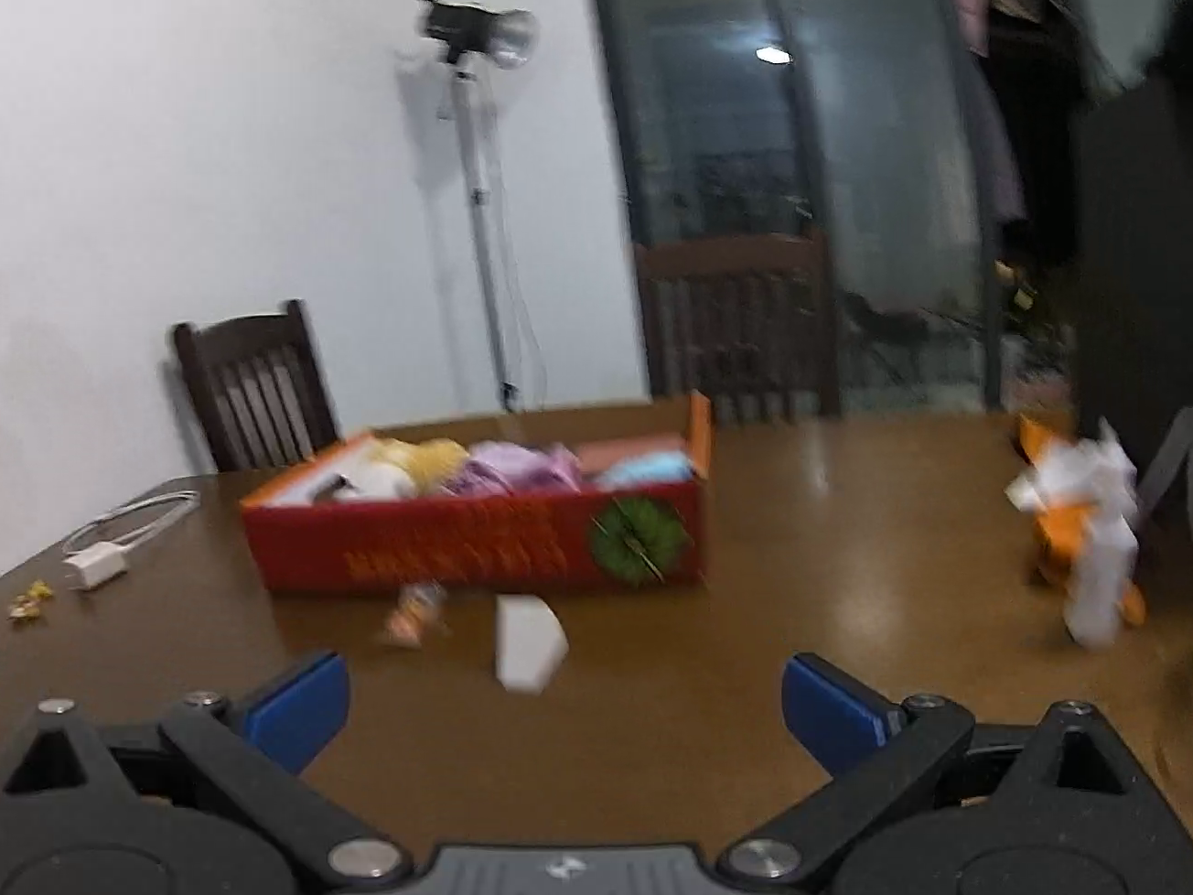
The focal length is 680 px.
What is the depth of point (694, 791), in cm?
24.8
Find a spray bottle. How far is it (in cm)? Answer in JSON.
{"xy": [1107, 558], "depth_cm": 25.5}
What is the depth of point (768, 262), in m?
1.226
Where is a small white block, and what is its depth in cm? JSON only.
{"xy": [528, 629], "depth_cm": 33.5}
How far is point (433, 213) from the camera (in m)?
1.986
